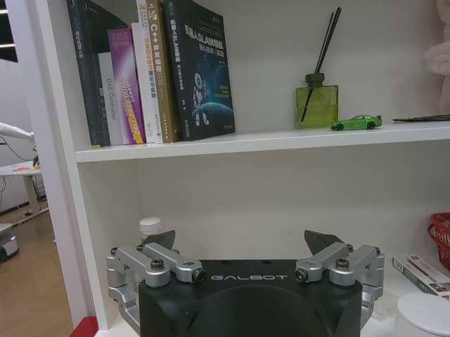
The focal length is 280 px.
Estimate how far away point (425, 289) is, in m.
0.544
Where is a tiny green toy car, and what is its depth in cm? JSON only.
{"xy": [363, 122], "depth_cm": 46.3}
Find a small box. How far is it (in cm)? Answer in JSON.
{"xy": [429, 279], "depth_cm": 57.1}
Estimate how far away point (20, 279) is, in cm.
215.2
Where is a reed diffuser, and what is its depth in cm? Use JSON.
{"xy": [318, 101], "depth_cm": 60.5}
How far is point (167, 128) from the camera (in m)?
0.477
